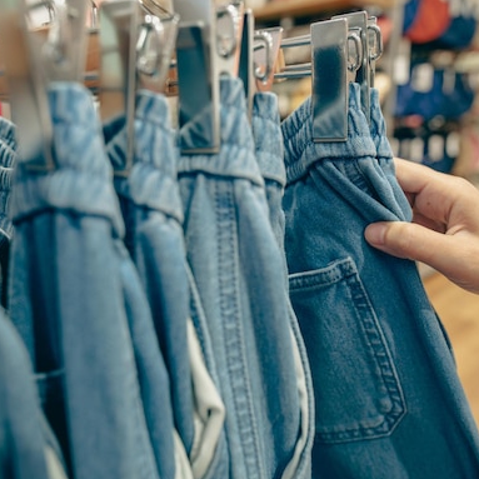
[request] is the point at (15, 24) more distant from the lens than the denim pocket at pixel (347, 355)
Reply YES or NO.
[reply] NO
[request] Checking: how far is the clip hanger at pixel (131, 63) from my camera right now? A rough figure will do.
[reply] 10 in
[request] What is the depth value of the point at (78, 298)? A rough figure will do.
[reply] 9 in
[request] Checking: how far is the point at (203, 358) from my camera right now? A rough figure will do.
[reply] 11 in
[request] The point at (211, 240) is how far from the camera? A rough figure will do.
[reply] 11 in
